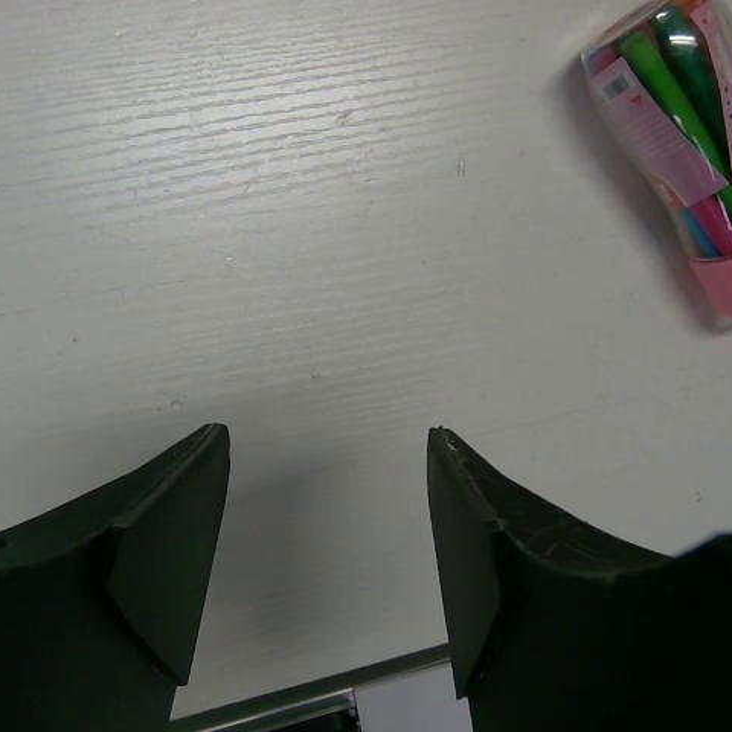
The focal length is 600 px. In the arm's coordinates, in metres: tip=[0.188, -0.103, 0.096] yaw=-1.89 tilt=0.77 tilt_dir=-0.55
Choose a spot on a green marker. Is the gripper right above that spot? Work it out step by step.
Green marker: pixel (638, 46)
Where the gripper would land: (286, 383)
Offset right in the picture ≈ 0.114 m
Offset up in the picture ≈ 0.119 m
Picture right, in the arm's axes = (cos(yaw), sin(yaw)) = (cos(-1.89), sin(-1.89)) = (-0.314, -0.949)
Picture up, in the arm's axes = (-sin(yaw), cos(yaw)) = (0.949, -0.314)
Move = offset right × picture right + offset up × picture up = 0.114 × (-0.314, -0.949) + 0.119 × (0.949, -0.314) = (0.077, -0.146) m
Target = tip + move = (0.188, -0.103) + (0.077, -0.146) = (0.265, -0.249) m
Distance to move = √(0.077² + (-0.146)²) = 0.165 m
Lined up (within 0.02 m)? 0.165 ≥ 0.02, so no
